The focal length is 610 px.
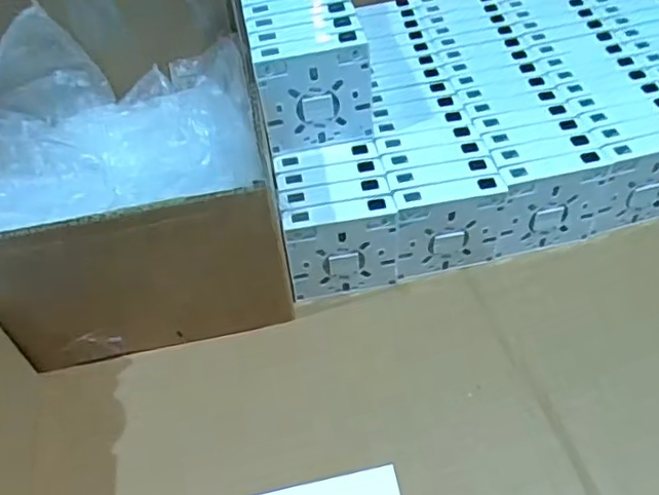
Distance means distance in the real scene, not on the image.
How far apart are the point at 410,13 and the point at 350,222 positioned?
0.29m

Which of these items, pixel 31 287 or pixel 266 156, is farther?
pixel 266 156

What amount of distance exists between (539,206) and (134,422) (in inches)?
13.80

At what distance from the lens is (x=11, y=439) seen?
0.45 m

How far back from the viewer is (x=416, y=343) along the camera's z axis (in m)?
0.48

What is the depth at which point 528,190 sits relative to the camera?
47.8cm

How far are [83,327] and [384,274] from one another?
237 mm

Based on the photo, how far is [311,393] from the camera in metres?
0.47

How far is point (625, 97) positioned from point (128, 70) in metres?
0.48

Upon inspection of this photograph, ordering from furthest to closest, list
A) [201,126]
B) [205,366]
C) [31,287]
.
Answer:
[201,126]
[205,366]
[31,287]

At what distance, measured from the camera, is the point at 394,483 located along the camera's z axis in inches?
12.51

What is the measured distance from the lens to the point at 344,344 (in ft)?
1.60

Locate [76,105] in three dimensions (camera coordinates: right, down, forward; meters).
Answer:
(-0.264, -0.148, 0.641)

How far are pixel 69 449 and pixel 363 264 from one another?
0.26 metres

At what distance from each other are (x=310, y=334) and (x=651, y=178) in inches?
12.06

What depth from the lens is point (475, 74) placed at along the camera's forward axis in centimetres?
56.3

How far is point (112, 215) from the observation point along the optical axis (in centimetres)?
37.9

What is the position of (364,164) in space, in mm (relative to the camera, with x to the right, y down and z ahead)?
(28, -66, 492)

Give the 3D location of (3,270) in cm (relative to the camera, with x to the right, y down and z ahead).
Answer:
(-21.1, 1.5, 39.7)

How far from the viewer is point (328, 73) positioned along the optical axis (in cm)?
45.9

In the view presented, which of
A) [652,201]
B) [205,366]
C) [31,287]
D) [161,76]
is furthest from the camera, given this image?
[161,76]

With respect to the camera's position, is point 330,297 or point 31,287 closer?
point 31,287
